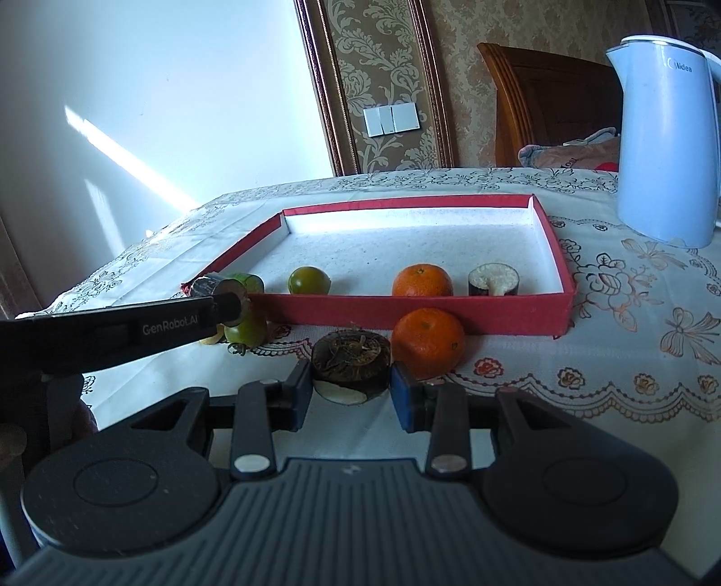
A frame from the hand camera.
### If you measured straight from pixel 359,381 to pixel 498,237 with a ruler, what would you get (meters)? Leave out the unit.
0.256

### From the camera, how far is pixel 498,237 (meters)? Leave out the unit.
0.316

### Estimate depth: pixel 149,108. (Unit: meters) Leave out the unit.
0.789

### the depth at pixel 359,381 (meters)? Leave out the unit.
0.124

